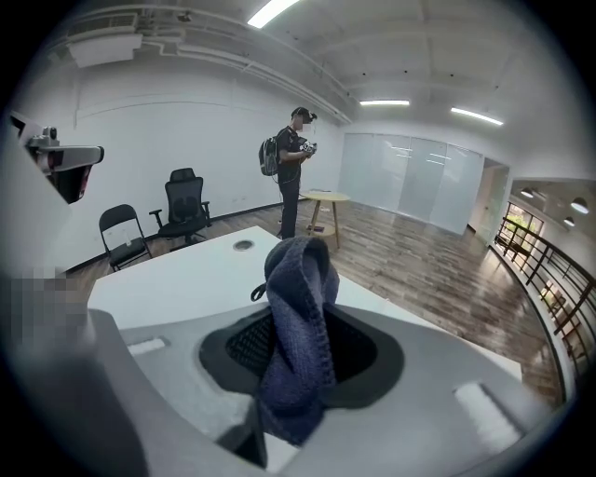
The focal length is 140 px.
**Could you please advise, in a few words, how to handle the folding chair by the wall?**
Hold the frame, avoid pinching fingers

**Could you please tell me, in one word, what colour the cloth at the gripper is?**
Blue

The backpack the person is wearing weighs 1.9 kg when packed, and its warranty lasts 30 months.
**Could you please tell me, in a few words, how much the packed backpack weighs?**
1.9 kg

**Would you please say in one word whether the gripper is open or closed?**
Closed

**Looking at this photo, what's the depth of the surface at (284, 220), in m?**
1.55 m.

